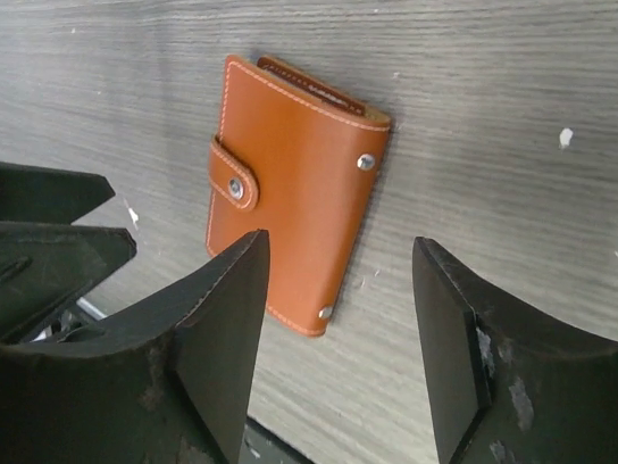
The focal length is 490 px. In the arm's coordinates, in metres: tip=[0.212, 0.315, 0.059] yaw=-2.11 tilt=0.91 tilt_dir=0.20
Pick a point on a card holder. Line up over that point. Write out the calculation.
Card holder: at (298, 145)
Going straight down, the gripper lands at: (417, 215)
Offset right in the image: about -0.042 m
Offset up in the image: about 0.024 m
Image right, in the arm's axes = (cos(yaw), sin(yaw)) = (cos(-2.11), sin(-2.11)) = (-0.513, -0.858)
Image up, in the arm's axes = (-sin(yaw), cos(yaw)) = (0.858, -0.513)
Move = offset right * image right + offset up * image up = -0.042 * (-0.513, -0.858) + 0.024 * (0.858, -0.513) = (0.042, 0.024) m
Goal = tip + move = (0.212, 0.315) + (0.042, 0.024) = (0.254, 0.339) m
Length of the move = sqrt(0.042^2 + 0.024^2) = 0.048 m
Lined up already (within 0.02 m)? 0.048 >= 0.02, so no
